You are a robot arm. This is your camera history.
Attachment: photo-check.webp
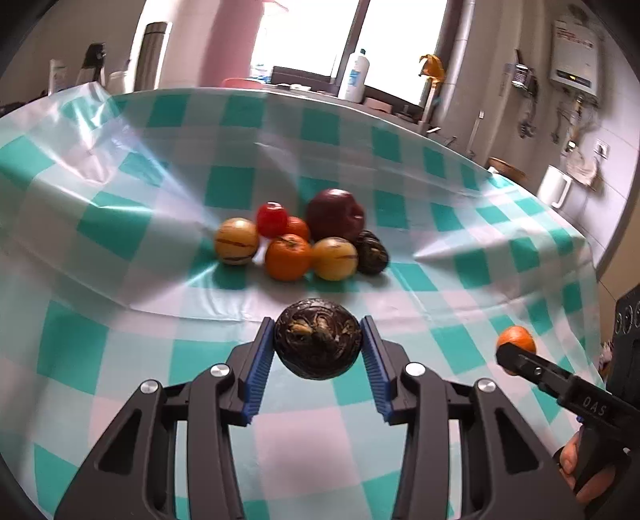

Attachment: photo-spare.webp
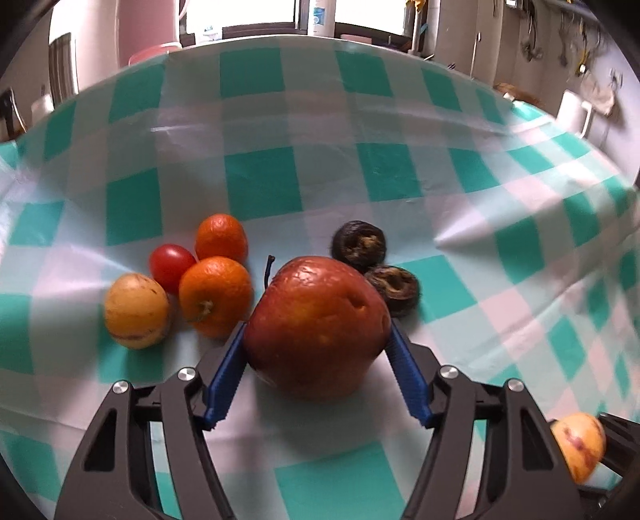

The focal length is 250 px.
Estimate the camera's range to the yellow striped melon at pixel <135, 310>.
10.8 cm

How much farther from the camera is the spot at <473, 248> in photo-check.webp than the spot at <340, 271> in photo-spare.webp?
22.2 cm

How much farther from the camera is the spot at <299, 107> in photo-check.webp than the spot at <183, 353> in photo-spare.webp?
17.4 cm

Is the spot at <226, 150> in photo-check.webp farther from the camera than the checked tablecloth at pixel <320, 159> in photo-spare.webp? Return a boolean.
true

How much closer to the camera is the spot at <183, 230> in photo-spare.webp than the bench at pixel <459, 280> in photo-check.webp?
14.7 cm

